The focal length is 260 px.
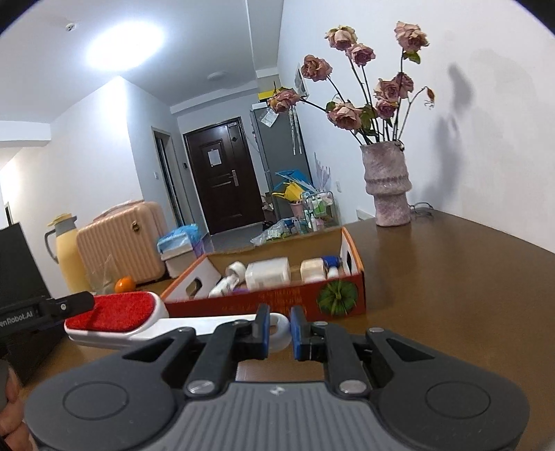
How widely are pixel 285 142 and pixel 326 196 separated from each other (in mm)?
1260

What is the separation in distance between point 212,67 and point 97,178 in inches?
88.04

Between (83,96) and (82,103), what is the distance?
0.103 meters

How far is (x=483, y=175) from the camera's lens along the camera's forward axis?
47.5 cm

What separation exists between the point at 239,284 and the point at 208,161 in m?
4.673

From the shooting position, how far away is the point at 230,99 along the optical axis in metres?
4.280

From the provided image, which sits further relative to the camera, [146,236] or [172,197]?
[172,197]

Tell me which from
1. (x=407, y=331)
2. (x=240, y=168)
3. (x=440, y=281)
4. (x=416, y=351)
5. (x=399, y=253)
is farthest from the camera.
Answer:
(x=240, y=168)

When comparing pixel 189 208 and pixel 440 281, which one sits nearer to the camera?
pixel 440 281

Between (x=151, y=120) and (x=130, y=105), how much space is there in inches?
25.69

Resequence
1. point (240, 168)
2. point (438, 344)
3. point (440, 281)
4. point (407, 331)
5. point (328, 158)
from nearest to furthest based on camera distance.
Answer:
1. point (438, 344)
2. point (407, 331)
3. point (440, 281)
4. point (328, 158)
5. point (240, 168)

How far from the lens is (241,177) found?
4.812 meters

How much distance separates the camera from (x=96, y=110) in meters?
2.273

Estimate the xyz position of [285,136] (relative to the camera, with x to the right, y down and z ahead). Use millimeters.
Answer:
(90, -1418, 3009)

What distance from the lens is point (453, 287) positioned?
339 mm

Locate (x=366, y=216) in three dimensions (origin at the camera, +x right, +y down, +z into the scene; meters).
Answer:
(0.539, -0.208, 1.516)

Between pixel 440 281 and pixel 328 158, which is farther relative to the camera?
pixel 328 158

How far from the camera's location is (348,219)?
198.4 cm

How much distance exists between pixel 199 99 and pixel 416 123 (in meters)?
4.532

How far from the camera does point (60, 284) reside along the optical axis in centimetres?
279.1

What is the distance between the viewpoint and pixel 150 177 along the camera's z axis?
9.628 ft

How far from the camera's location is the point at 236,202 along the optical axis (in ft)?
16.188

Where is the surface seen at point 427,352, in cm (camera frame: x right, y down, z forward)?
(4.7, 3.2, 6.7)
